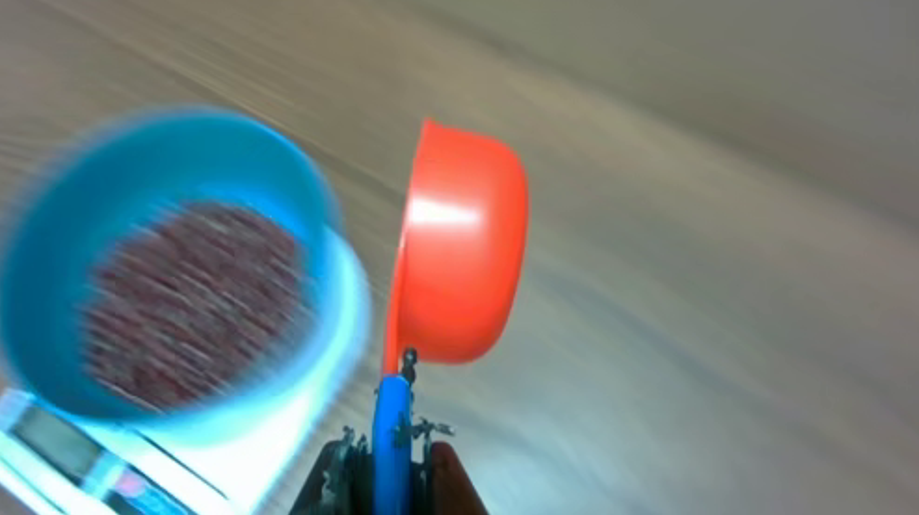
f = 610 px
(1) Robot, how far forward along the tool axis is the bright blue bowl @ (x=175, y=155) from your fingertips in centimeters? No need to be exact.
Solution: ~26 cm.
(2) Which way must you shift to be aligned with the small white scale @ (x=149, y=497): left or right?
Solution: Left.
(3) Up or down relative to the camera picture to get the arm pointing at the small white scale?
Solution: Down.
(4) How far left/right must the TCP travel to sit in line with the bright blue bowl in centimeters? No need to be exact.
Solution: Left: 13 cm.
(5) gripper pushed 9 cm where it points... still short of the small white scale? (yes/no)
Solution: Yes.
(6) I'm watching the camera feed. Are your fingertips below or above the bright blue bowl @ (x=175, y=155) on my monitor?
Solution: Below.
